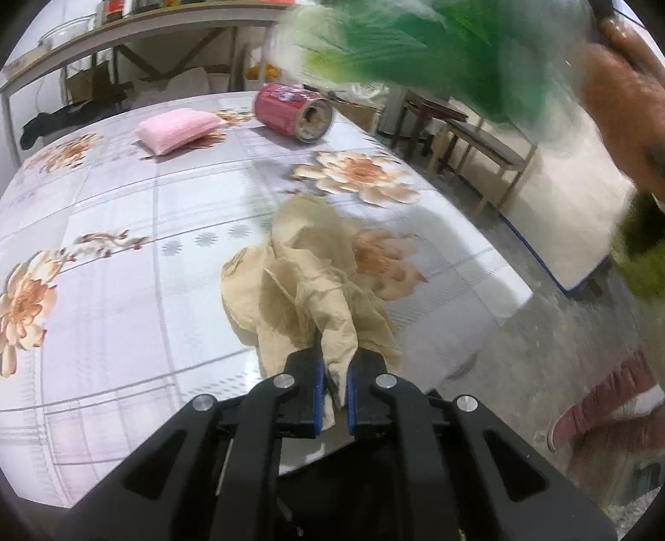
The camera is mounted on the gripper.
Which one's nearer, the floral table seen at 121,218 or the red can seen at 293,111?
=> The floral table.
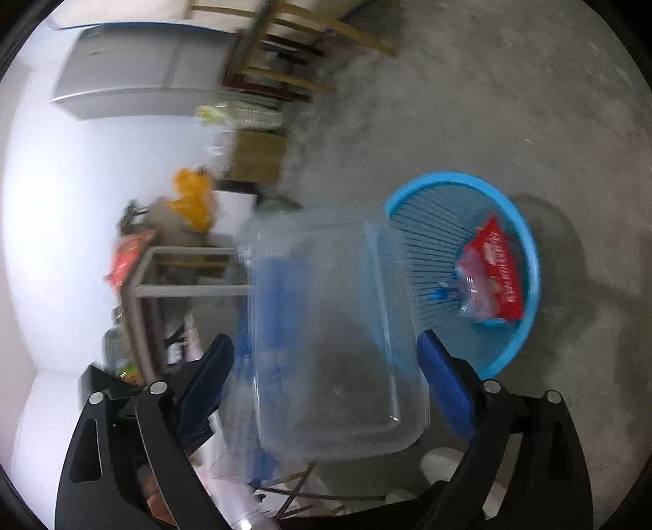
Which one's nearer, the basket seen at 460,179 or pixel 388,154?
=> The basket seen at 460,179.
